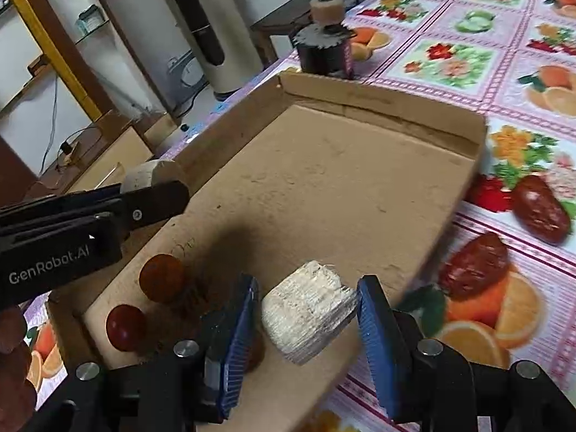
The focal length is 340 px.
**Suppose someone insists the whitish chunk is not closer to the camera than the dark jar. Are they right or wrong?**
Wrong.

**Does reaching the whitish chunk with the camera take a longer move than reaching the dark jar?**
No.

